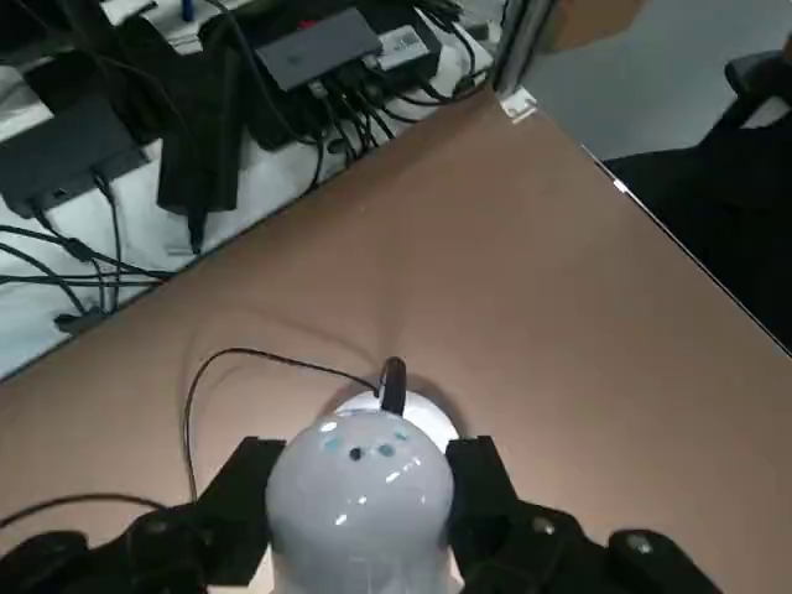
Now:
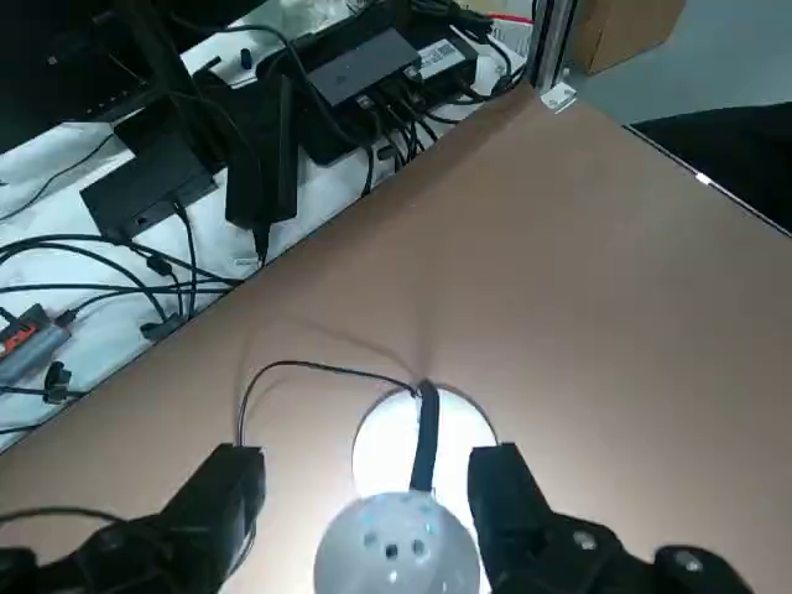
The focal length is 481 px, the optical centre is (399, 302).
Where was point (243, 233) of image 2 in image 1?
[176, 219]
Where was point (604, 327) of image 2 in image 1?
[536, 353]
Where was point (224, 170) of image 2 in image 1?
[157, 143]
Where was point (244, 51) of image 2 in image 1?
[186, 1]
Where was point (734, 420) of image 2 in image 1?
[639, 449]
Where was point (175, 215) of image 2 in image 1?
[97, 191]
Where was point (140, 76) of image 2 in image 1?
[55, 26]
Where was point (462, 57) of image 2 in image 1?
[425, 49]
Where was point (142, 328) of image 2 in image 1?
[58, 320]
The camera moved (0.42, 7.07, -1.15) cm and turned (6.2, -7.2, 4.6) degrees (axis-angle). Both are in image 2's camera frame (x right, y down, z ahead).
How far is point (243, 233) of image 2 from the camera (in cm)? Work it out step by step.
Match in image 1: (176, 219)
Lens distortion: small
With the camera's turn undone = (176, 219) rotated by (-6.2, 7.2, -4.6) degrees = (244, 289)
Parallax in y = 289 − 233 = 56 px
Pixels from centre = 289 − 302 = -13 px
Depth = (focal length × move down − pixels from centre × move ahead) / parallax = (481 × 7.07 − (-13) × (-1.15)) / 56 = (3400.67 − 14.95) / 56 = 3385.72 / 56 = 60.5 cm
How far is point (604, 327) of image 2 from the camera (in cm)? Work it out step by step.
Match in image 1: (536, 353)
Lens distortion: small
With the camera's turn undone = (536, 353) rotated by (-6.2, 7.2, -4.6) degrees = (613, 396)
Parallax in y = 396 − 327 = 69 px
Pixels from centre = 396 − 302 = 94 px
Depth = (focal length × move down − pixels from centre × move ahead) / parallax = (481 × 7.07 − 94 × (-1.15)) / 69 = (3400.67 − (-108.1)) / 69 = 3508.77 / 69 = 50.9 cm
